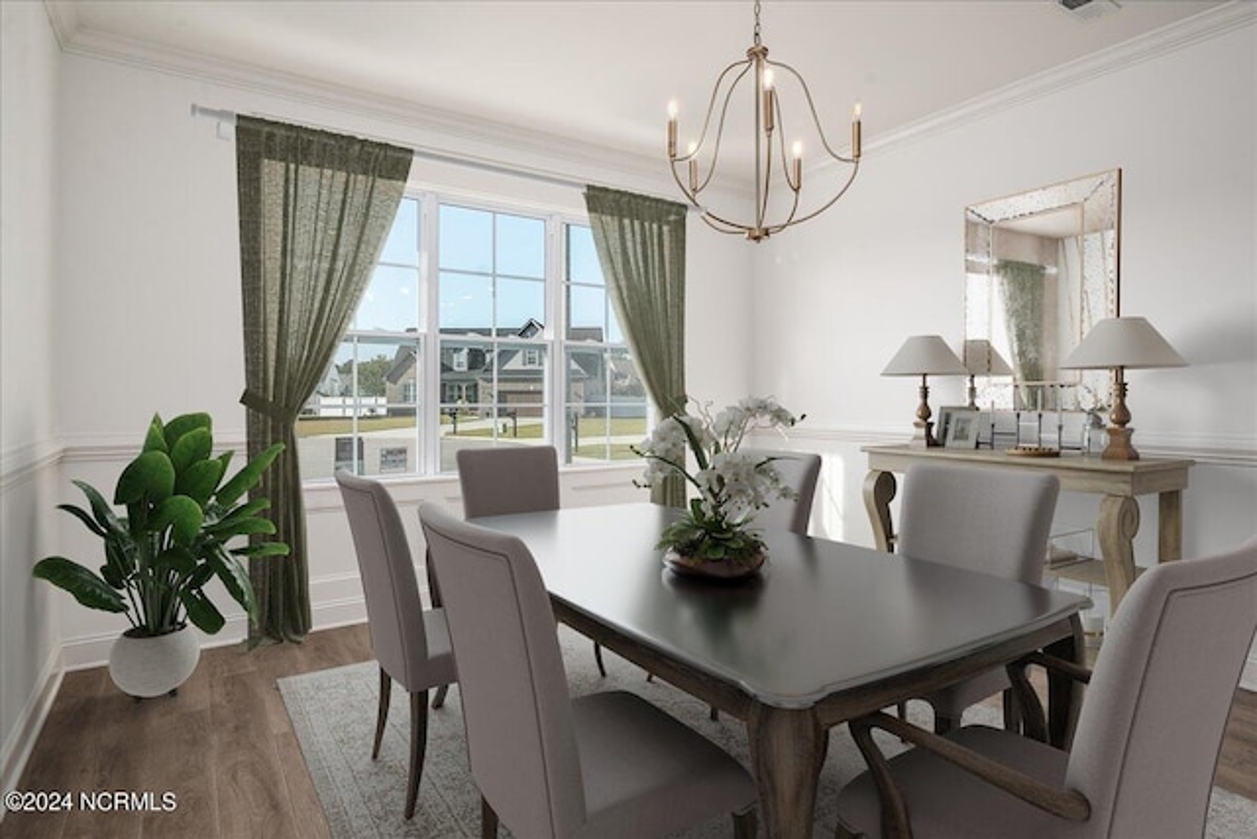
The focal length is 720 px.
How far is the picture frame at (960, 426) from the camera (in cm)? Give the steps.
Edges: (962, 409), (962, 448)
Real span: about 21.2 cm
Span in the image = 448 - 409 = 39 px
Depth = focal length * real span / span in the image = 720 * 21.2 / 39 = 391.4 cm
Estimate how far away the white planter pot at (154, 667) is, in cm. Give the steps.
Edges: (108, 662), (199, 662)
Real span: about 34.6 cm
Span in the image = 199 - 108 = 91 px
Depth = focal length * real span / span in the image = 720 * 34.6 / 91 = 273.8 cm
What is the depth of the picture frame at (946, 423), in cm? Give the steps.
Edges: (964, 405), (936, 444)
Real span: about 25.9 cm
Span in the image = sqrt((964 - 936)^2 + (444 - 405)^2) = 48 px
Depth = focal length * real span / span in the image = 720 * 25.9 / 48 = 388.5 cm
